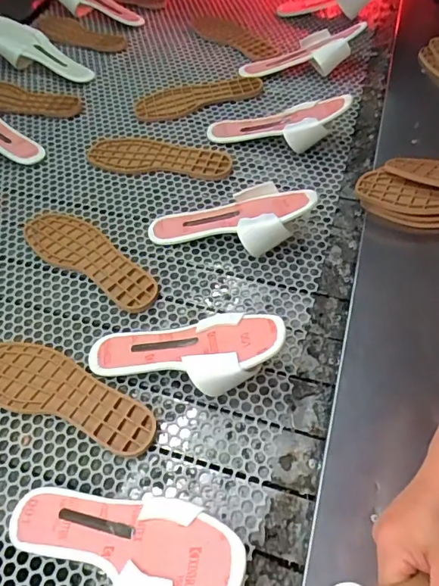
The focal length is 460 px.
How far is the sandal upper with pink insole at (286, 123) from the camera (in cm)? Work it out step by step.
Opposite edges: (206, 135), (352, 103)
Real size ≈ 26.1 cm
Size in pixels = √((352 - 206)² + (135 - 103)²) = 149 px
Distance from the camera = focal length · real size / size in pixels = 460 · 26.1 / 149 = 80.6 cm
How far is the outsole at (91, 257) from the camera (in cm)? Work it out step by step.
Opposite edges: (29, 220), (156, 298)
Real size ≈ 22.3 cm
Size in pixels = √((156 - 29)² + (298 - 220)²) = 149 px
Distance from the camera = focal length · real size / size in pixels = 460 · 22.3 / 149 = 68.8 cm
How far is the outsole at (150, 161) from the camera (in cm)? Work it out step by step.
Opposite edges: (86, 153), (232, 163)
Real size ≈ 25.8 cm
Size in pixels = √((232 - 86)² + (163 - 153)²) = 146 px
Distance from the camera = focal length · real size / size in pixels = 460 · 25.8 / 146 = 81.3 cm
